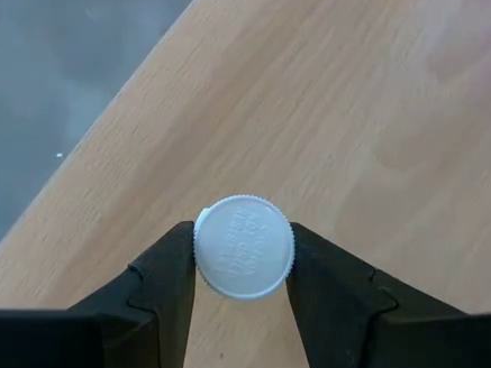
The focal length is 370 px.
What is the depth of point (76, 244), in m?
0.158
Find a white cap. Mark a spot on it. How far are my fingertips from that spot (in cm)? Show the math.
Where the fingertips would meet: at (246, 240), depth ≈ 11.0 cm
White cap: at (244, 230), depth ≈ 9.6 cm
Ahead = object depth − fingertip depth = 9.6 − 11.0 = -1.4 cm
Right of the fingertips ≈ -0.2 cm
Down from the fingertips ≈ -0.5 cm
Total distance = √(ahead² + right² + down²) = √((-1.4)² + (-0.2)² + (-0.5)²) = 1.5 cm
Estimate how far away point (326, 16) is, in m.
0.179
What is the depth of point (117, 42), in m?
1.303
